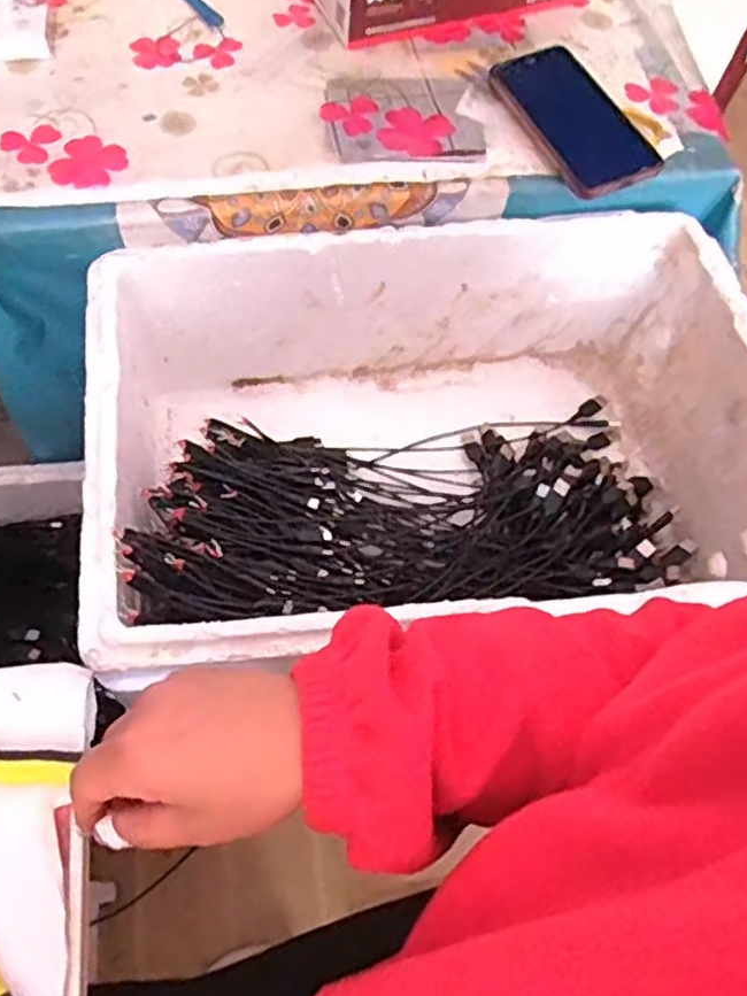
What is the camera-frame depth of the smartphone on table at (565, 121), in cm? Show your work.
Edge pixels: (517, 56), (628, 186)
Real size across the view ≈ 14.3 cm
Size in pixels = √((628 − 517)² + (186 − 56)²) = 171 px
Focal length ≈ 760 px
Distance from the camera = focal length × real size / size in pixels = 760 × 14.3 / 171 = 63.6 cm
